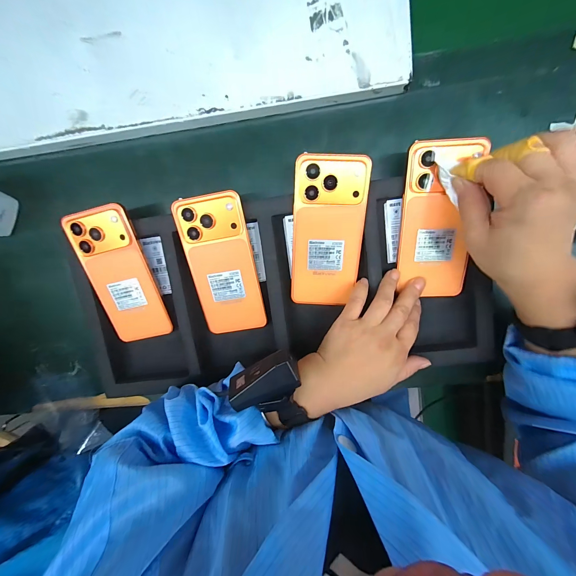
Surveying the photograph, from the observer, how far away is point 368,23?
0.27 m

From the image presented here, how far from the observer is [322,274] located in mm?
305

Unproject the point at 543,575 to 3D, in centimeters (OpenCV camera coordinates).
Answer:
(15.7, 17.6, 16.1)

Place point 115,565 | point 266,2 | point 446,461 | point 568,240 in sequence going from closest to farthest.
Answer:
point 115,565, point 568,240, point 446,461, point 266,2

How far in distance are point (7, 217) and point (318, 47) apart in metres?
0.42

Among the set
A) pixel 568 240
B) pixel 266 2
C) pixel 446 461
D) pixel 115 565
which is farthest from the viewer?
pixel 266 2

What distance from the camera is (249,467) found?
237 millimetres

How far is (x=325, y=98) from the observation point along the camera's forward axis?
277mm

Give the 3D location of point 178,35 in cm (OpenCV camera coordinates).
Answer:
(-11.7, -26.9, 28.0)

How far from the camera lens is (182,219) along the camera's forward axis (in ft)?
0.94

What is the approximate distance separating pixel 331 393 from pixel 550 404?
8.06 inches

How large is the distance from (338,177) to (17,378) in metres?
0.56

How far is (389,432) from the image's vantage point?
262 millimetres

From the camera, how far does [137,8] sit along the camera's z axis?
28.0 centimetres

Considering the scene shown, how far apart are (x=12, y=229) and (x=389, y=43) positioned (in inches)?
19.57

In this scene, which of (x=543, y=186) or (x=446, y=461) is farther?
(x=446, y=461)

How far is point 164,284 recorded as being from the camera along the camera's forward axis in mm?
336

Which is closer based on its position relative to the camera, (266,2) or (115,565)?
(115,565)

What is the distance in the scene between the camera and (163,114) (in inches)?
11.53

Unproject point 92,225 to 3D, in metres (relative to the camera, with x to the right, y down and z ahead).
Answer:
(-0.219, -0.070, 0.294)

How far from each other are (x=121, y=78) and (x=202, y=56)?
0.314 feet

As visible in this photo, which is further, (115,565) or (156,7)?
(156,7)

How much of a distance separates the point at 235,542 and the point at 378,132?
39.4 cm
